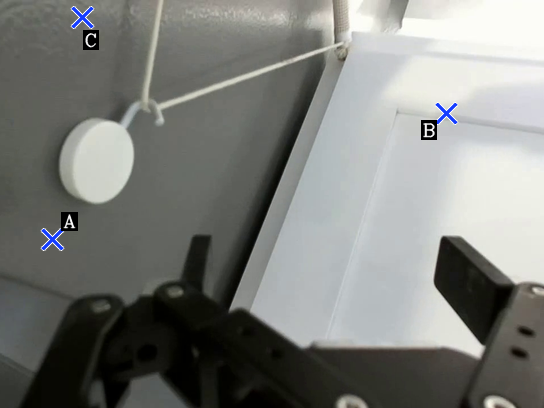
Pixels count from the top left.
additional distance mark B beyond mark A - 18.0 cm.
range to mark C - 14.6 cm.
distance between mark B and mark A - 29.9 cm.
